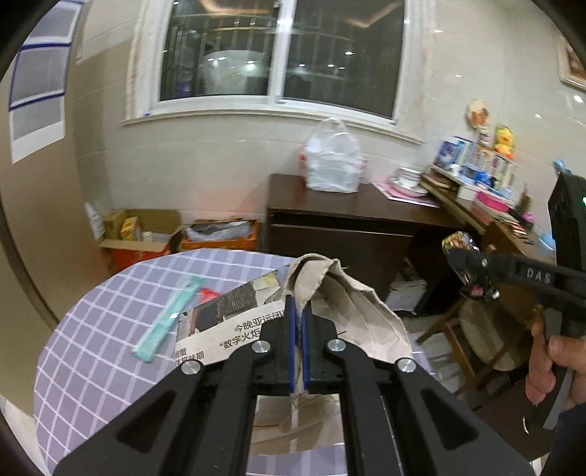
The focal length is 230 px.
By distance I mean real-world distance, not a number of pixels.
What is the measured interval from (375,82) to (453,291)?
1.254 metres

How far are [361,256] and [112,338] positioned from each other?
81.6cm

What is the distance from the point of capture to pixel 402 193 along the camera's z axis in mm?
1025

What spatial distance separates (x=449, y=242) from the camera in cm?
18.0

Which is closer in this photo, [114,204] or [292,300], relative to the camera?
[292,300]

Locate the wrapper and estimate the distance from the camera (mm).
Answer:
(459, 241), 179 mm

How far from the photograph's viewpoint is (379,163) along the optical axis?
107.6 centimetres

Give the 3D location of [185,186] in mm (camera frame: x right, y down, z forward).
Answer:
(-577, -311, 1070)

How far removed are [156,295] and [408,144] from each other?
1.255 metres

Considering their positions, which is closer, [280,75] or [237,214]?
[280,75]

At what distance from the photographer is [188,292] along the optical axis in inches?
12.13

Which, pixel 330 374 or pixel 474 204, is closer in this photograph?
pixel 330 374

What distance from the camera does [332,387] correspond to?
2.57 inches

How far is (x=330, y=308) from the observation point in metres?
0.131

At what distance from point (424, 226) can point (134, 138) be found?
1.466 metres

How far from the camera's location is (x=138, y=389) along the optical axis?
0.169 m

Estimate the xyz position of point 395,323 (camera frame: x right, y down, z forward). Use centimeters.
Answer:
(6.2, 4.8, 12.3)

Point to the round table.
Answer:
[92, 352]

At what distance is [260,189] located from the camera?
111.4cm
